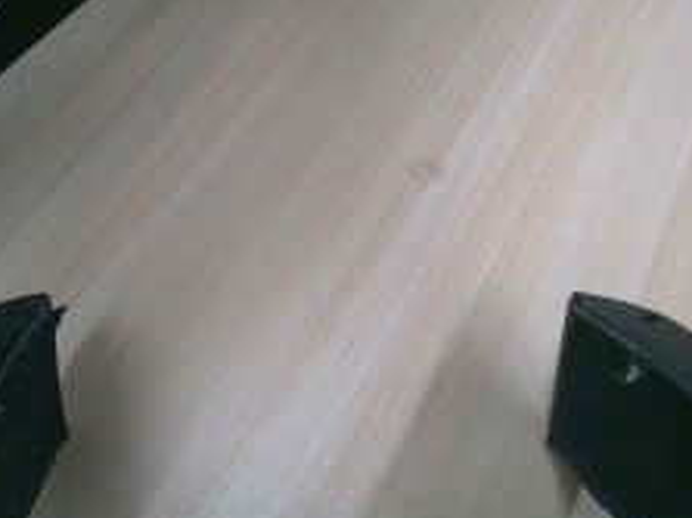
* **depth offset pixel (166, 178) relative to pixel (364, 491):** 2.4 cm
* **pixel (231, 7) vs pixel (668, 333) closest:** pixel (668, 333)
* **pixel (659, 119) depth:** 15.0 cm
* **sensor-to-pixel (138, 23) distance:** 14.6 cm
